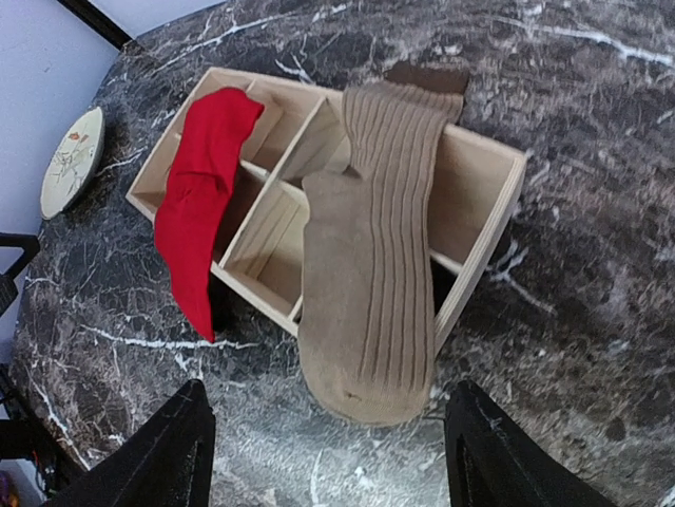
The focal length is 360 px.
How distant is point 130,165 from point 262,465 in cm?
39.5

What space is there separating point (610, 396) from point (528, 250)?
115mm

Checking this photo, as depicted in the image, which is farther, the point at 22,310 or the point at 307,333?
the point at 22,310

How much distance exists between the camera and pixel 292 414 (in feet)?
0.825

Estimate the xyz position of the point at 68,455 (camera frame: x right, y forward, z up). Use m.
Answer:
(-0.345, 0.343, -0.267)

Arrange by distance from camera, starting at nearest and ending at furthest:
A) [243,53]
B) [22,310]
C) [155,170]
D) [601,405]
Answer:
1. [601,405]
2. [155,170]
3. [243,53]
4. [22,310]

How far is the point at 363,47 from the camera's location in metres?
0.323

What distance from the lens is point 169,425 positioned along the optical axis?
0.061 meters

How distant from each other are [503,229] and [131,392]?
373mm

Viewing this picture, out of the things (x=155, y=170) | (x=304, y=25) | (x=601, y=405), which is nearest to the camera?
(x=601, y=405)

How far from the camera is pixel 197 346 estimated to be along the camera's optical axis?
301 mm

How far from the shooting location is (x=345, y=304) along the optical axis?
199 millimetres

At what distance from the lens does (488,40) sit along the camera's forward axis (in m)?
0.271

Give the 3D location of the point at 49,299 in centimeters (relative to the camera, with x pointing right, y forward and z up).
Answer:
(-42.6, 43.7, -6.9)

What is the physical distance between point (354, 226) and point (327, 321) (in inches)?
2.22

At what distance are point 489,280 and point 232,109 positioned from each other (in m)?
0.231

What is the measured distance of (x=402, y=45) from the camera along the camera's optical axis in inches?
12.00

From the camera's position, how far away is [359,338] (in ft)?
0.615

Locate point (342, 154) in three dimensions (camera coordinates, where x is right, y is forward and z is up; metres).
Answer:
(0.012, 0.285, 0.080)

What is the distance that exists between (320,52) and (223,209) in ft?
0.704

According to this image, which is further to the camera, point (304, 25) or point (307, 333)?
point (304, 25)

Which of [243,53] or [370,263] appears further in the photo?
[243,53]

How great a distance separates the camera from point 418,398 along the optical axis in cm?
17.3
